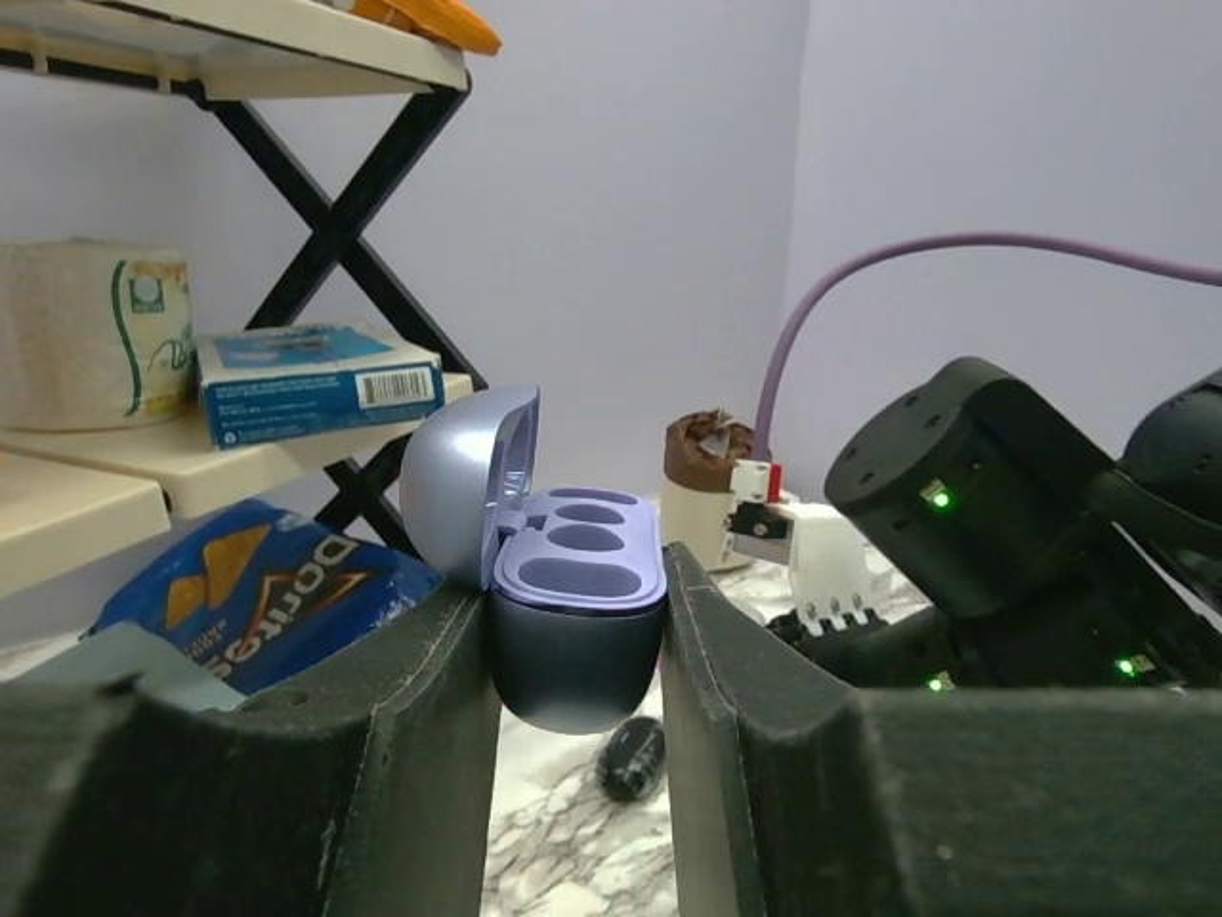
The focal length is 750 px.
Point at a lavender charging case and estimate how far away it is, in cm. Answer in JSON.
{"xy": [566, 562], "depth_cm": 11.8}
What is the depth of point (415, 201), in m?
0.688
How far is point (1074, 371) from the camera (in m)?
0.710
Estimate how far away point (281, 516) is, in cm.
60.5
